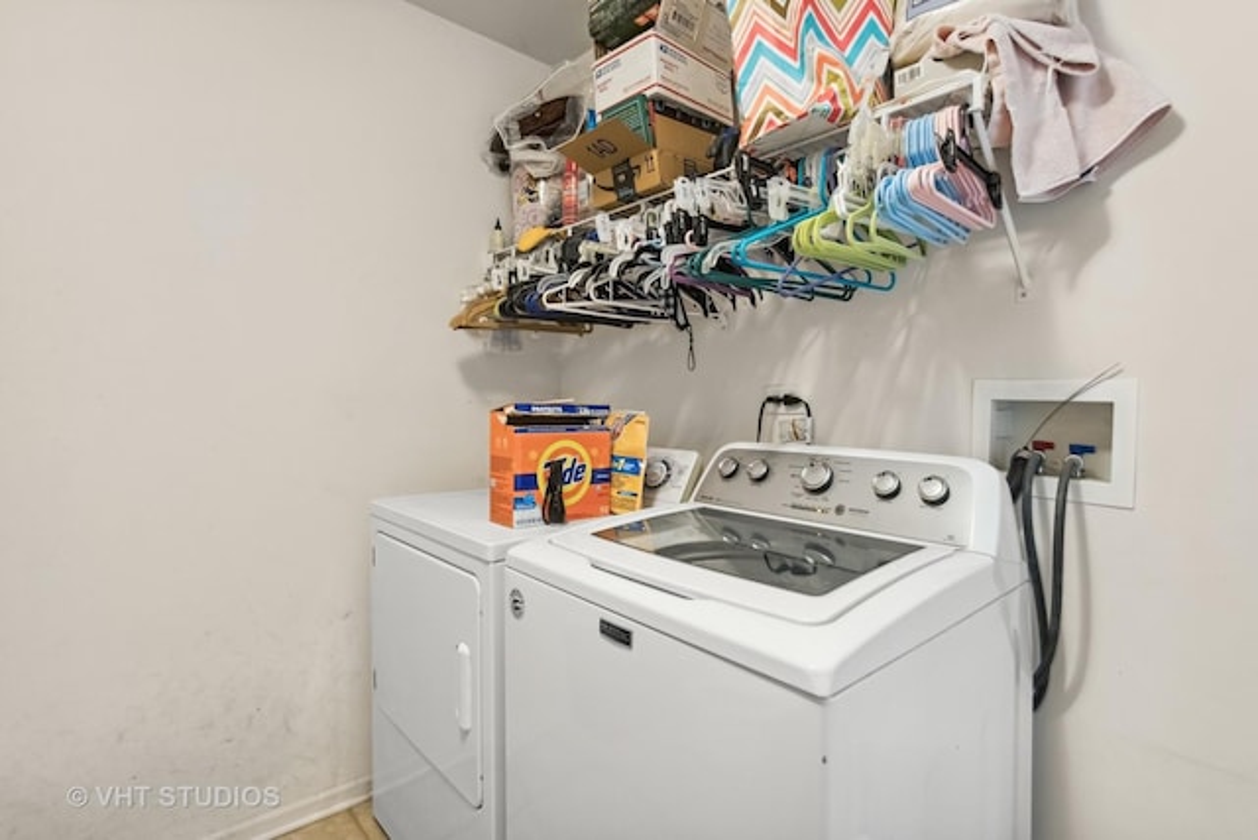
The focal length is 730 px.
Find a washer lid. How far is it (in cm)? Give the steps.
Location: (751, 561)
Endpoints: (555, 541), (948, 553)
Apparent size = sqrt((948 - 555)^2 + (553 - 541)^2) = 393 px
True size ≈ 55.3 cm
Depth = focal length * true size / apparent size = 730 * 55.3 / 393 = 102.7 cm
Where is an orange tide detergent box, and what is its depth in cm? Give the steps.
Location: (549, 463)
Endpoints: (490, 520), (608, 406)
Apparent size = sqrt((608 - 490)^2 + (520 - 406)^2) = 164 px
True size ≈ 29.8 cm
Depth = focal length * true size / apparent size = 730 * 29.8 / 164 = 132.6 cm
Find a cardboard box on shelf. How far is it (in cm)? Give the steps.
Location: (637, 158)
Endpoints: (576, 164), (710, 148)
Apparent size = sqrt((710 - 576)^2 + (164 - 148)^2) = 135 px
True size ≈ 26.4 cm
Depth = focal length * true size / apparent size = 730 * 26.4 / 135 = 142.8 cm
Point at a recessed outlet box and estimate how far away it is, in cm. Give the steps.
Location: (1062, 433)
Endpoints: (973, 404), (1135, 459)
Apparent size = sqrt((1135 - 973)^2 + (459 - 404)^2) = 171 px
True size ≈ 26.3 cm
Depth = focal length * true size / apparent size = 730 * 26.3 / 171 = 112.3 cm
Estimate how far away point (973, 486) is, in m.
1.05
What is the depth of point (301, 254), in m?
1.62
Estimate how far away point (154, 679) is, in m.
1.45
